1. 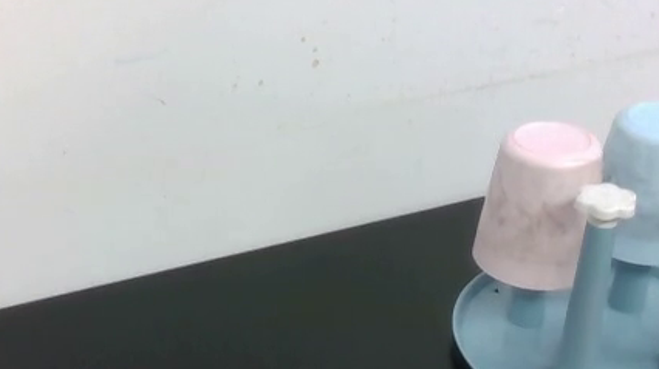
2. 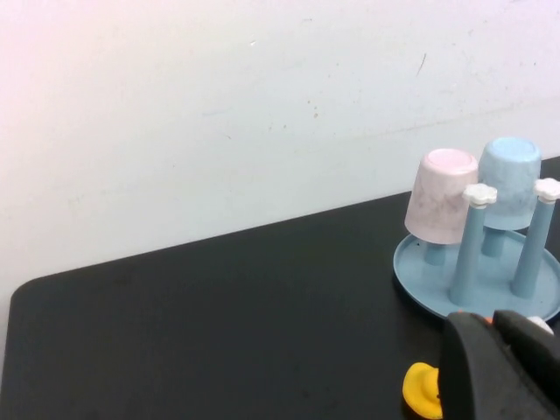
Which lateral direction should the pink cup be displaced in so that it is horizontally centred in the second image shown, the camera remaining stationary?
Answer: left
